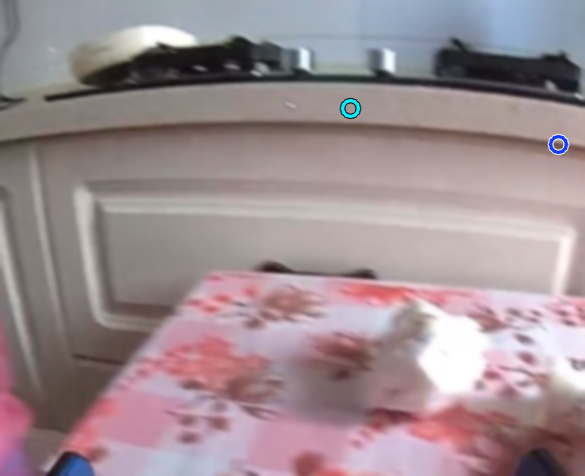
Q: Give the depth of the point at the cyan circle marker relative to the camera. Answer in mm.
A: ~481 mm
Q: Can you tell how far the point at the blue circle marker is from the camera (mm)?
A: ~464 mm
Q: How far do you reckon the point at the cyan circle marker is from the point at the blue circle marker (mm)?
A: ~214 mm
